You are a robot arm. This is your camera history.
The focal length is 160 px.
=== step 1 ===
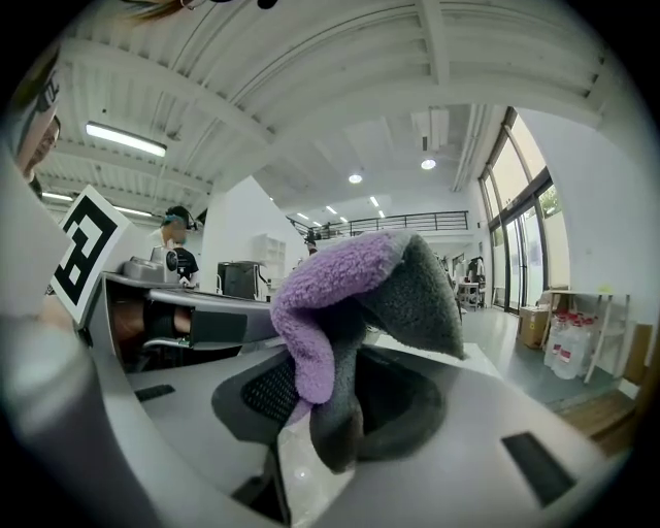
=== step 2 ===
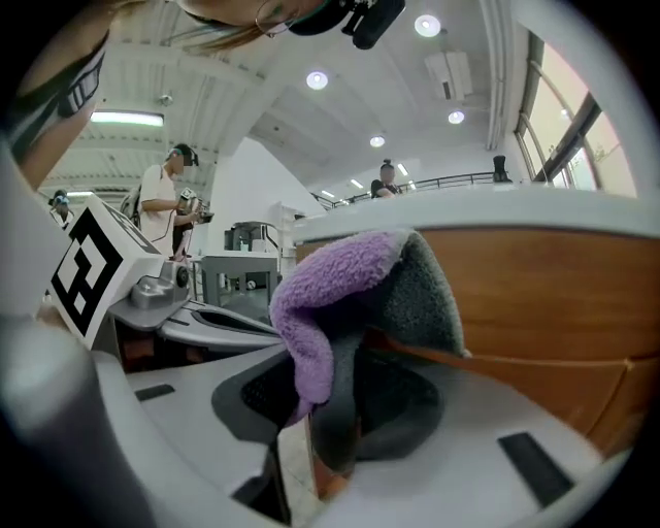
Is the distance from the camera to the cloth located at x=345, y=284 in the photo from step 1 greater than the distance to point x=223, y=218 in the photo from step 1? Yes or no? no
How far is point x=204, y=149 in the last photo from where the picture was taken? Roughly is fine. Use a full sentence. The z-distance from the camera to point x=204, y=149 in the last photo is 7 ft.
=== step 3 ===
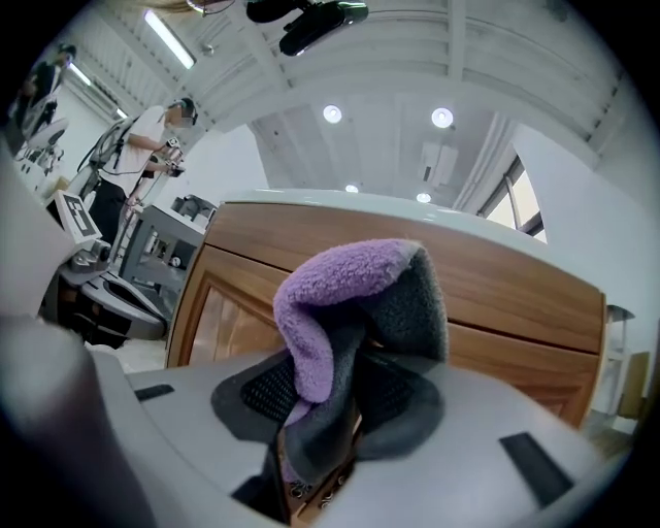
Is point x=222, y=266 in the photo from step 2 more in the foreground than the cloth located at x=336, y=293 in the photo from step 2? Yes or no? no
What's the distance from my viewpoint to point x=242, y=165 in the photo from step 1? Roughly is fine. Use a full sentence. The distance between the camera and point x=242, y=165 in the photo from step 1 comes out to 6 ft.
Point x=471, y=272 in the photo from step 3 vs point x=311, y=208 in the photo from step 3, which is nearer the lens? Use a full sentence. Of point x=311, y=208 in the photo from step 3 and point x=471, y=272 in the photo from step 3, the one nearer the lens is point x=471, y=272 in the photo from step 3.
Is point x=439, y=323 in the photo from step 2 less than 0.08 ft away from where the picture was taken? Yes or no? no
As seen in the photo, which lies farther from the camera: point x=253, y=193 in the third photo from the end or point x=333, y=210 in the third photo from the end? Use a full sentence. Measured from the camera, the farther of point x=253, y=193 in the third photo from the end and point x=333, y=210 in the third photo from the end is point x=333, y=210 in the third photo from the end.
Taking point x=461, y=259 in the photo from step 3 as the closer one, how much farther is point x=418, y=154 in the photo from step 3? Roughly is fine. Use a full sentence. Subtracting the depth of point x=461, y=259 in the photo from step 3 from that of point x=418, y=154 in the photo from step 3 gives 11 ft.
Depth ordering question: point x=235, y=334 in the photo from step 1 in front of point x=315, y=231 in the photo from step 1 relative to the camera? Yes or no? yes
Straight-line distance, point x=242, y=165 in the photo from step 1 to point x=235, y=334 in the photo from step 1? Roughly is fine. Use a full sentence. Point x=242, y=165 in the photo from step 1 and point x=235, y=334 in the photo from step 1 sit about 9 ft from each other.
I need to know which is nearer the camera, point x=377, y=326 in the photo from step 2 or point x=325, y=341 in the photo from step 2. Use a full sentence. Comparing how far point x=377, y=326 in the photo from step 2 and point x=325, y=341 in the photo from step 2 are from the camera, the nearer is point x=325, y=341 in the photo from step 2.
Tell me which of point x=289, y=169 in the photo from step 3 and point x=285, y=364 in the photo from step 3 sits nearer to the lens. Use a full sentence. Of point x=285, y=364 in the photo from step 3 and point x=289, y=169 in the photo from step 3, the one nearer the lens is point x=285, y=364 in the photo from step 3.
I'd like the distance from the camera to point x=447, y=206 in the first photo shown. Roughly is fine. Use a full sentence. The distance between the lens and point x=447, y=206 in the first photo shown is 15 ft.
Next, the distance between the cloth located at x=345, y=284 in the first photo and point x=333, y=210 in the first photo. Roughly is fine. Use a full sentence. The straight-line distance between the cloth located at x=345, y=284 in the first photo and point x=333, y=210 in the first photo is 23 ft.
